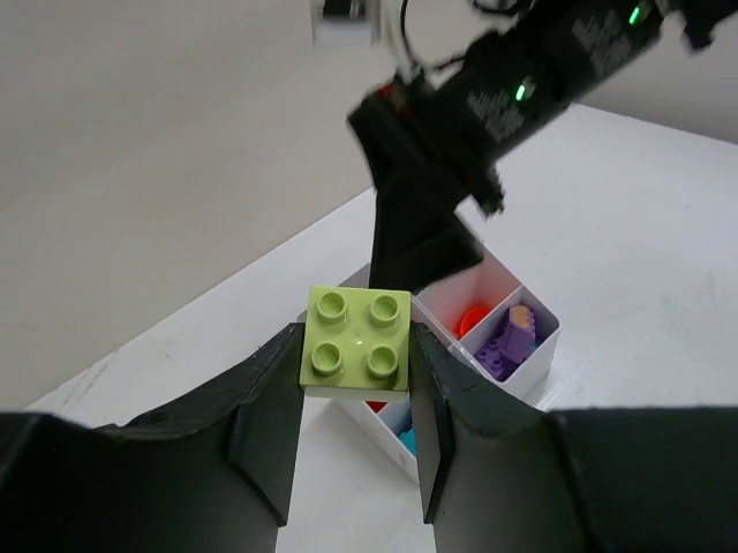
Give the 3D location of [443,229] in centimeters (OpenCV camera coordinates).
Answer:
(3.8, -2.8, 24.1)

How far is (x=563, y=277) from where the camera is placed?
1.780 ft

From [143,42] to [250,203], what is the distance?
0.219 meters

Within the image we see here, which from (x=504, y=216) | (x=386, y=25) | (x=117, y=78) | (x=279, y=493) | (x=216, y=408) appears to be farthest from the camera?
(x=504, y=216)

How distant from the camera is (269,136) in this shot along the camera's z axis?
0.566 metres

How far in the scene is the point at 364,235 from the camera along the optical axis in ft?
2.146

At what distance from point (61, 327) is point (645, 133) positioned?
875 mm

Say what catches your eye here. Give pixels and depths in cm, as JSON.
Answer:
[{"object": "containers", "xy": [528, 371], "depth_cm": 41.0}, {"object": "yellow-green lego", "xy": [358, 343], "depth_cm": 13.3}]

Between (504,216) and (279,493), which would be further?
(504,216)

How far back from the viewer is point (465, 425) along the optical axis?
0.215 feet

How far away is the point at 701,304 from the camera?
1.592 feet

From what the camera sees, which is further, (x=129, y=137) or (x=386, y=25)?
(x=129, y=137)

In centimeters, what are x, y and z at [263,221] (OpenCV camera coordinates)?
(-15.1, -8.4, 62.4)

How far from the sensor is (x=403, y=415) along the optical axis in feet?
1.236

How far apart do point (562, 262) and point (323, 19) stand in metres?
0.430

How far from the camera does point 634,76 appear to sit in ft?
2.513

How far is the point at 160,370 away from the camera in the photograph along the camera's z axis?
54.0 centimetres

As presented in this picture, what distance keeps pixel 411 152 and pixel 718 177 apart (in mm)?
622
